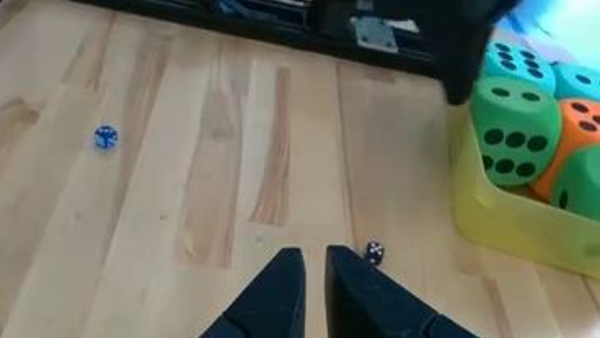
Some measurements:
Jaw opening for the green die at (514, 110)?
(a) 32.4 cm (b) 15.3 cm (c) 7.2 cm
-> c
